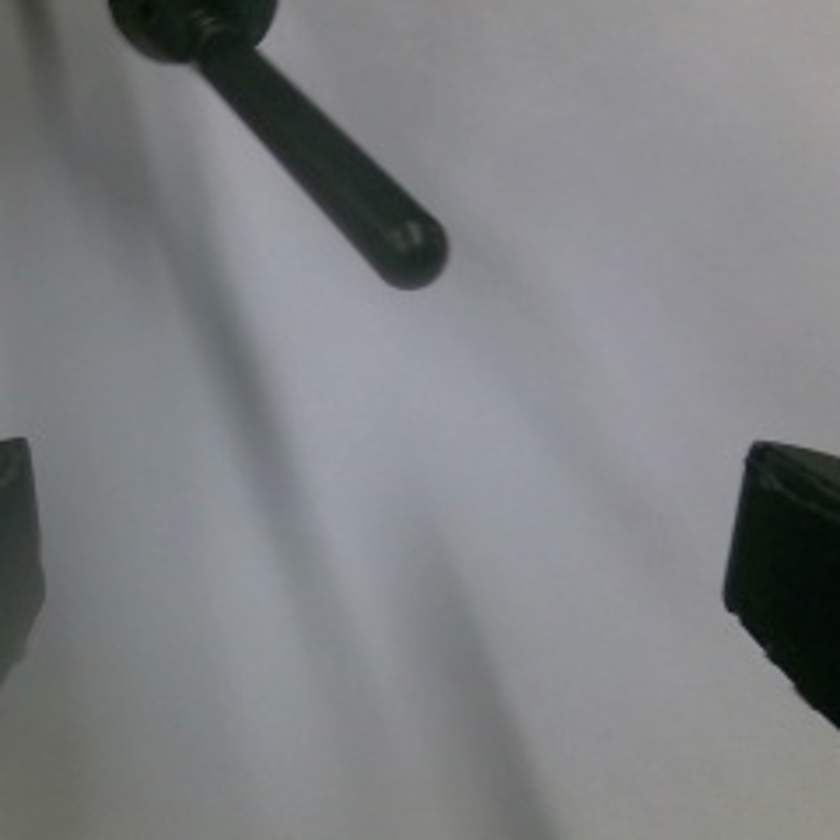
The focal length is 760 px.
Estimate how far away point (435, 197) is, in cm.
23.1
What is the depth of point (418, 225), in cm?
11.0
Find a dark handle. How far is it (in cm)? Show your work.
Position in the image: (369, 204)
Edge pixels: (301, 181), (345, 137)
Apparent size = √((345 - 301)² + (181 - 137)²) = 62 px
Physical size ≈ 1.0 cm
Distance from the camera = focal length × physical size / apparent size = 760 × 1.0 / 62 = 12.3 cm
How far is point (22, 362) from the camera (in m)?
0.214
